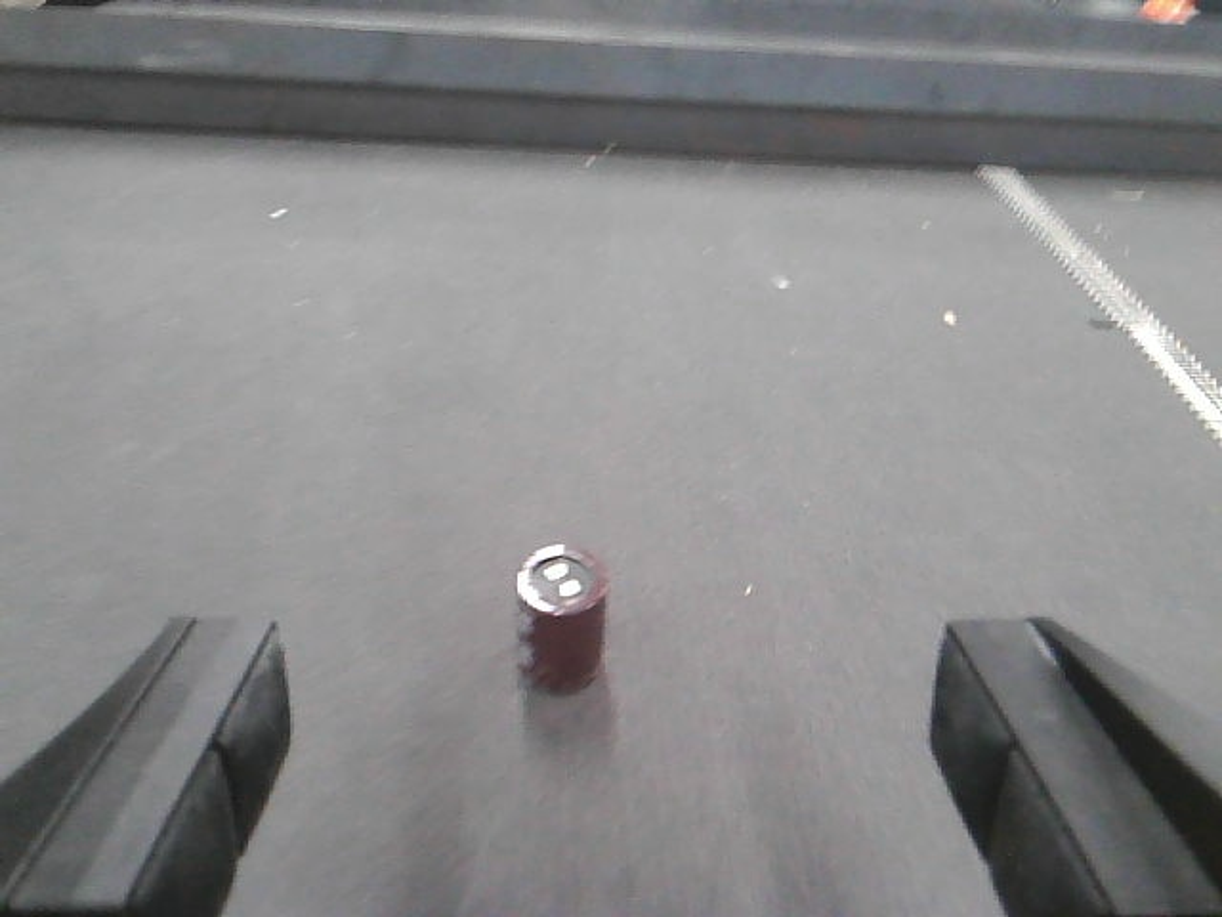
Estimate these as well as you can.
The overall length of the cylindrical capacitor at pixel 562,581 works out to 5.0 cm.
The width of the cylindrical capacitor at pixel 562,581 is 2.7 cm.
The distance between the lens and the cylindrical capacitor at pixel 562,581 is 30.7 cm.
